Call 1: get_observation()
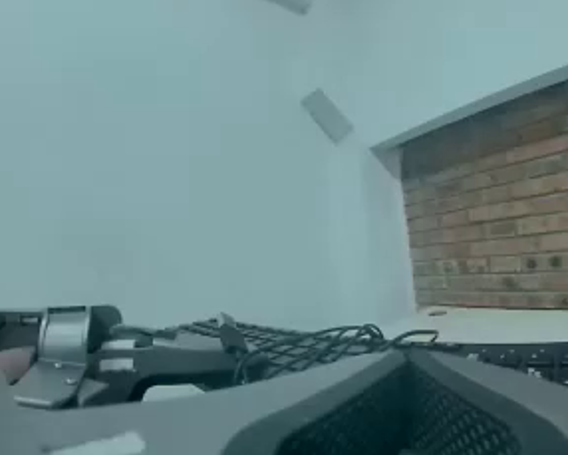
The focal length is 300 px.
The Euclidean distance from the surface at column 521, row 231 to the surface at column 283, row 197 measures 0.890 m.
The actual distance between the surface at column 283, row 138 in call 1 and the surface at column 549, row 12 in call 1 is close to 1.053 m.
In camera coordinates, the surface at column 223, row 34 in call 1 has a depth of 1.187 m.
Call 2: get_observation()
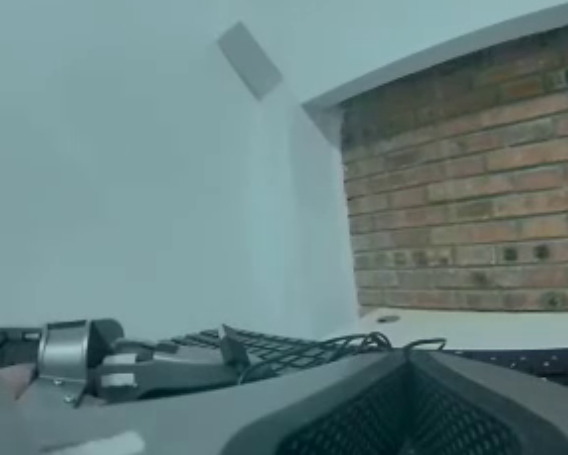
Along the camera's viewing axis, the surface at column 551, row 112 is 0.490 m out.
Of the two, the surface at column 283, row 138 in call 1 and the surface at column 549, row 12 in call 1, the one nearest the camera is the surface at column 549, row 12 in call 1.
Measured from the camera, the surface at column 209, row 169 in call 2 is 0.956 m away.
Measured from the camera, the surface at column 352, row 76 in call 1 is 1.300 m away.
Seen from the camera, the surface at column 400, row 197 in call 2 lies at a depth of 0.867 m.
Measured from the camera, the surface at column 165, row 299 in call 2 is 0.856 m away.
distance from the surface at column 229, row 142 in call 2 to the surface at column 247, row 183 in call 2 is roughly 0.144 m
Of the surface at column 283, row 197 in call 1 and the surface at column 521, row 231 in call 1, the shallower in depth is the surface at column 521, row 231 in call 1.
